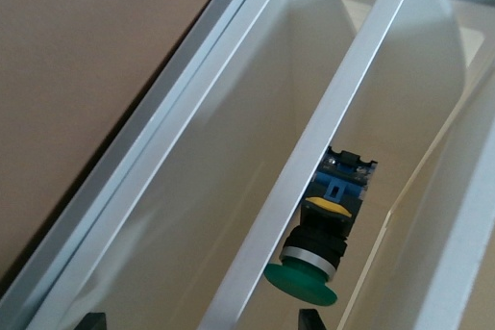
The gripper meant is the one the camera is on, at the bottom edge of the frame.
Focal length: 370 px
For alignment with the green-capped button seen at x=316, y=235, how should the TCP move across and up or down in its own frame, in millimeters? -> 57 millimeters right / 31 millimeters up.
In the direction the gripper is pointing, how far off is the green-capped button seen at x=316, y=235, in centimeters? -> Approx. 3.5 centimeters.
